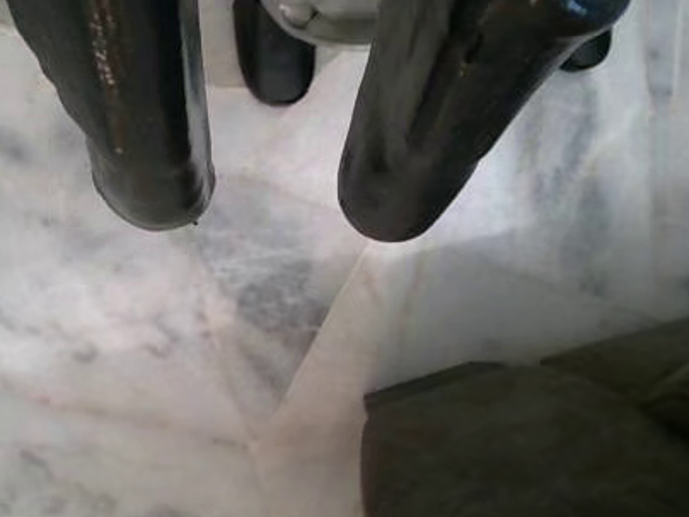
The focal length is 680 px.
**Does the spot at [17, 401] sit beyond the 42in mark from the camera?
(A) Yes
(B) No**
B

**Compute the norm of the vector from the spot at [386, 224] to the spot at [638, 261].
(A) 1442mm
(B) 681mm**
B

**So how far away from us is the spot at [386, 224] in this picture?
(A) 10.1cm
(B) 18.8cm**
A

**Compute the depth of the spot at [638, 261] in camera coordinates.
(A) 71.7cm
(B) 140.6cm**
A

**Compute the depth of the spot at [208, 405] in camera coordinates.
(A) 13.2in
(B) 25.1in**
B

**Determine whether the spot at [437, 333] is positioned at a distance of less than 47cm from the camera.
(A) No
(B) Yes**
A

